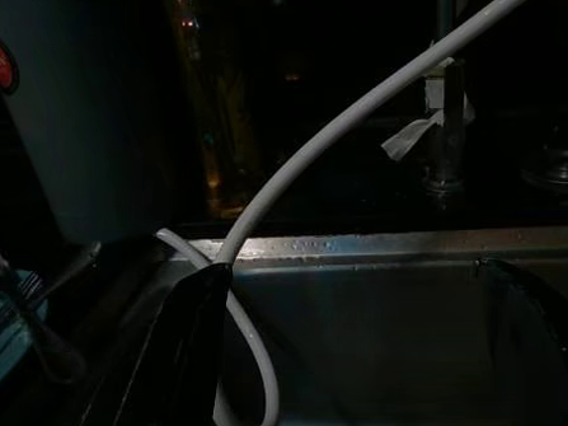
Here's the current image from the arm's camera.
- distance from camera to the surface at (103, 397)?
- 72 millimeters
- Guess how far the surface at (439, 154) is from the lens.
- 412 millimeters
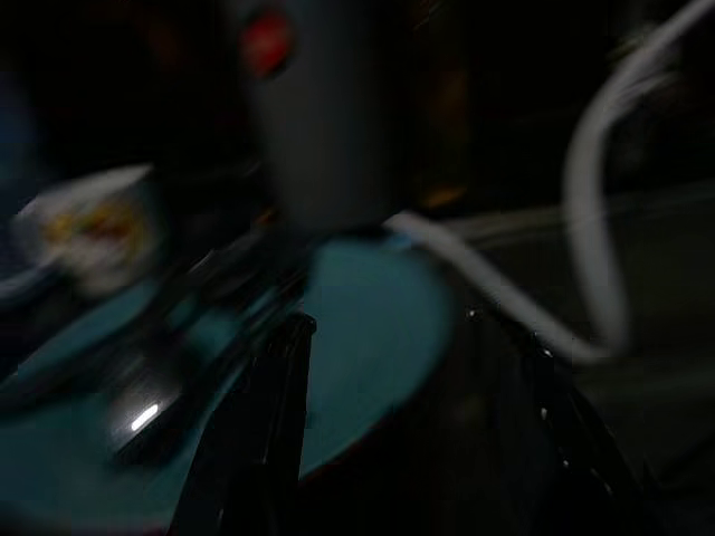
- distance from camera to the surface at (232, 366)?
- 225 millimeters
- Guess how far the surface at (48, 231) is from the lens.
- 350 millimeters
